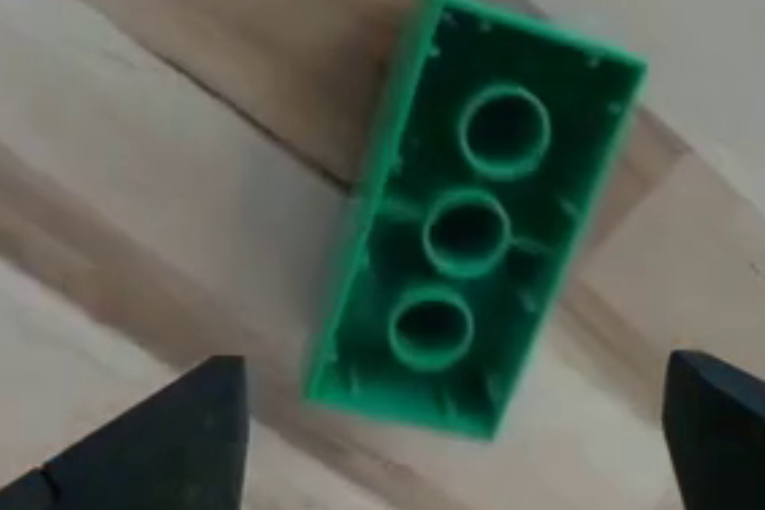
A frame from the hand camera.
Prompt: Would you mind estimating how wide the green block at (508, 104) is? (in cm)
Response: 3.2 cm

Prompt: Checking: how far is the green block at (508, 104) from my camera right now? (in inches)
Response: 4.8 in

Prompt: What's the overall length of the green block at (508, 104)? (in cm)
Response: 6.3 cm

